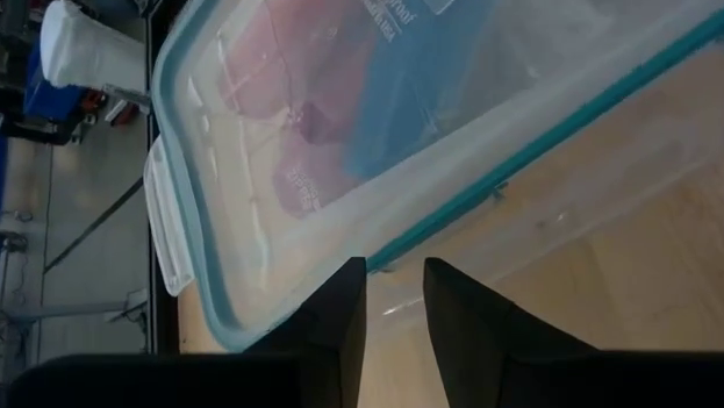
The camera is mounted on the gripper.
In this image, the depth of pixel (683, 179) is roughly 0.136m.
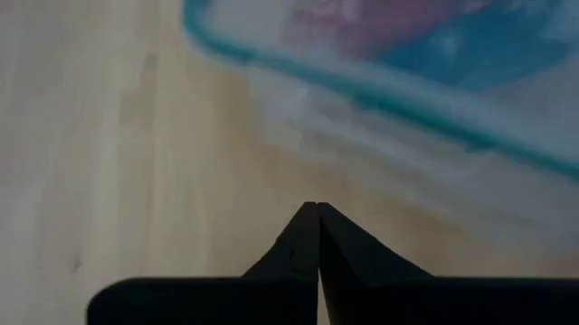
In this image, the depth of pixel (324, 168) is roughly 0.188m.
